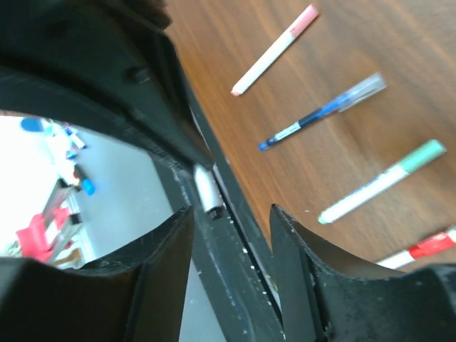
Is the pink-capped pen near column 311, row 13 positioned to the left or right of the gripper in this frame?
right

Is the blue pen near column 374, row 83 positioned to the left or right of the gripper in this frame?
right

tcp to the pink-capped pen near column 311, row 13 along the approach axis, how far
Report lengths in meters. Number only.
0.205

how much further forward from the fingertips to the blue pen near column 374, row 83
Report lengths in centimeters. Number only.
13.0

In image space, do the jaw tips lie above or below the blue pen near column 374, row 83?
below

